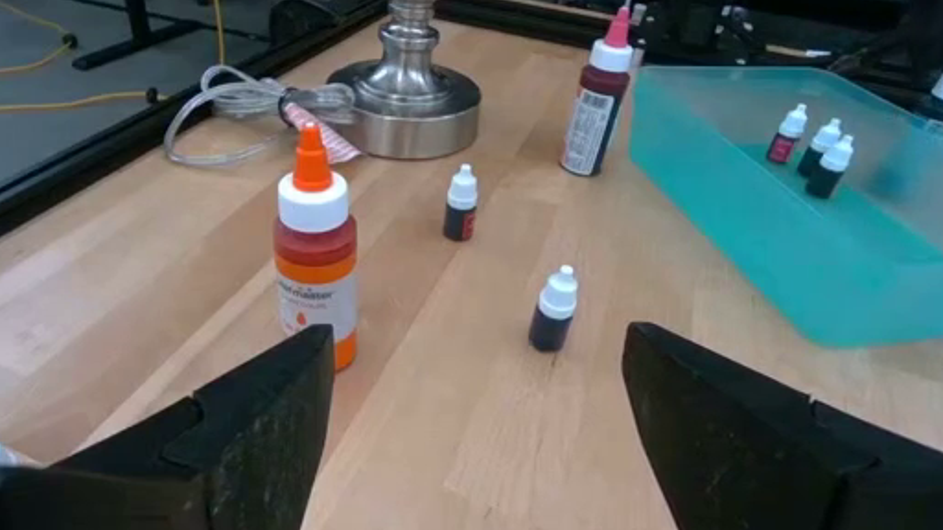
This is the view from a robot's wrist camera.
For a vector drawn from the tiny bottle at [465, 184] to the orange-topped bottle at [312, 225] in image coordinates, does its horizontal component point right or left? left
Counting pixel rows from the top of the image, which of the pink-topped bottle at [606, 70] or the tiny bottle at [465, 184] has the higher row index? the tiny bottle
Would a small move of the gripper to the camera's right take it farther from the pink-topped bottle at [606, 70]? no
Suppose the image is a map with north at the bottom. Is the pink-topped bottle at [606, 70] north of the tiny bottle at [465, 184]? no
